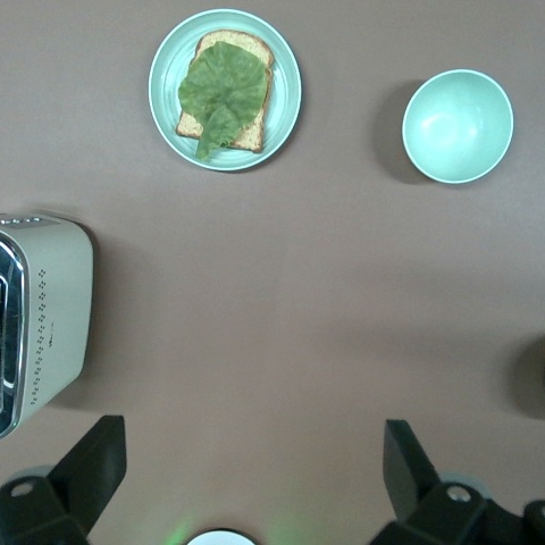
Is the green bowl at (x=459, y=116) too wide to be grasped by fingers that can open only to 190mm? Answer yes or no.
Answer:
no
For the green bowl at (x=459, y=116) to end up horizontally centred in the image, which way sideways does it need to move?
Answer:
left
